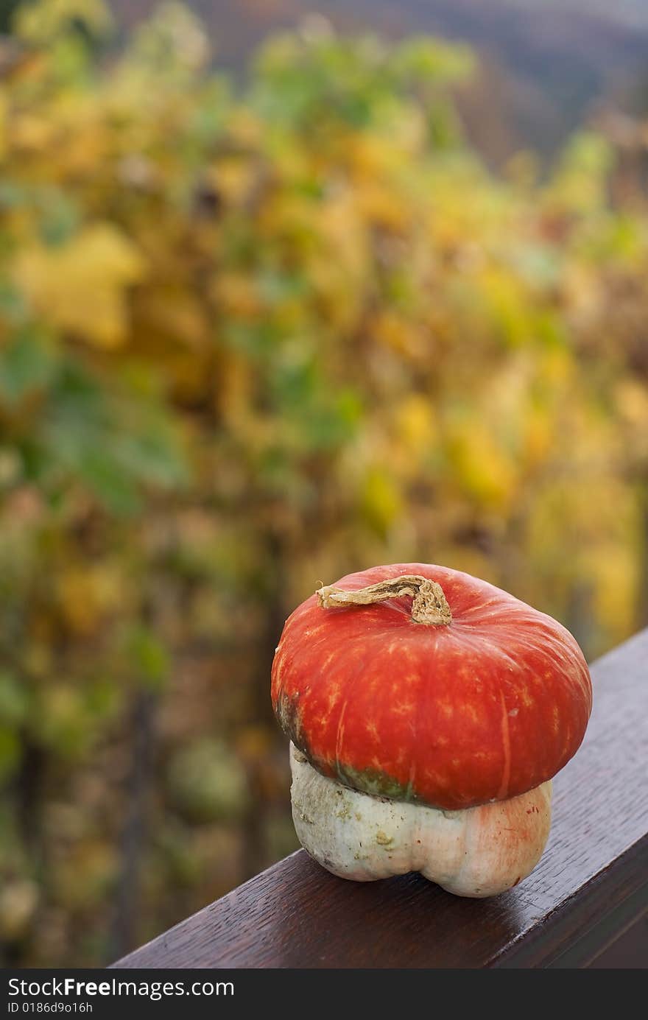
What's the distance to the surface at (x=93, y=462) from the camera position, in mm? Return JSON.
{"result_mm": 1300}

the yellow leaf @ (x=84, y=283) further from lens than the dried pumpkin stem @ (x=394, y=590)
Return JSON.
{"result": true}

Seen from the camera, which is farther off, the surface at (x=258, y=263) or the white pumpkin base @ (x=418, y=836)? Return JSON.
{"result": "surface at (x=258, y=263)"}

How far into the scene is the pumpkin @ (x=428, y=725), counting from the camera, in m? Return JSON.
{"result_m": 0.680}

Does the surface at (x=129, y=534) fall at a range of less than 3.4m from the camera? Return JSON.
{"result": true}

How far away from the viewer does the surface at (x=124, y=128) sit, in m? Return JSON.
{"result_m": 1.569}

